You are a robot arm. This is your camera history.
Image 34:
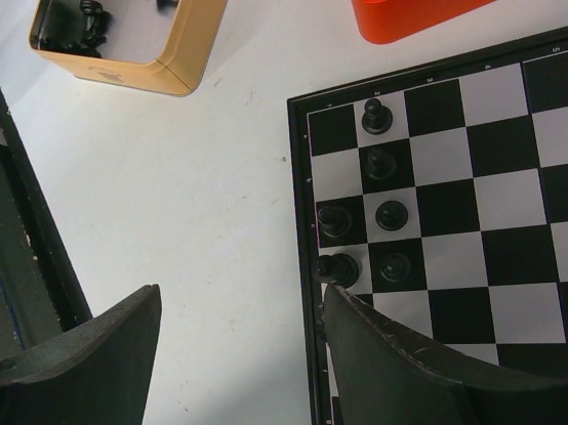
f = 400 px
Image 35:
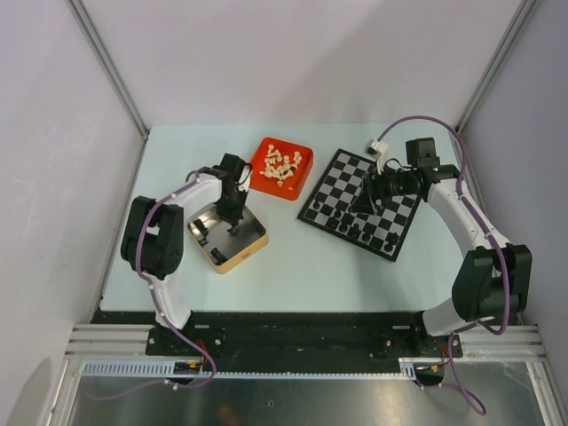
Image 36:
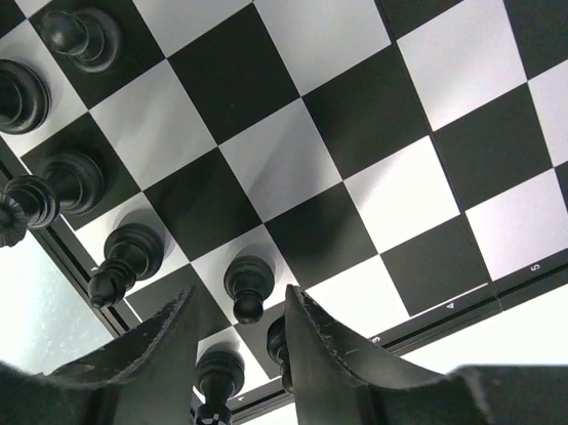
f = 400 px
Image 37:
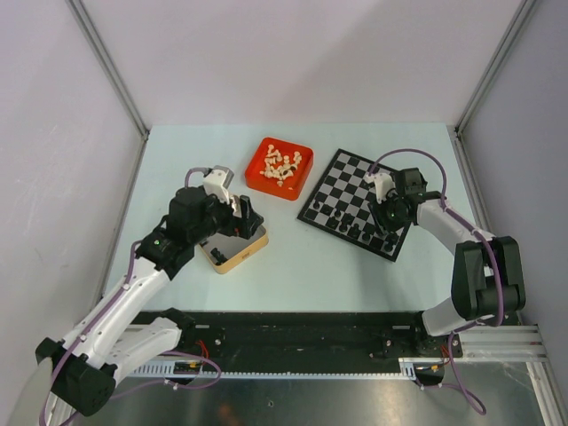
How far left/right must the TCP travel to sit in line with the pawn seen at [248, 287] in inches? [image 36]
right 0.1 inches
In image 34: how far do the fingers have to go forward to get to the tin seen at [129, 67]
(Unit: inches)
~10.2 inches
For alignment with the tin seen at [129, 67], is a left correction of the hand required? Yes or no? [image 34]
yes
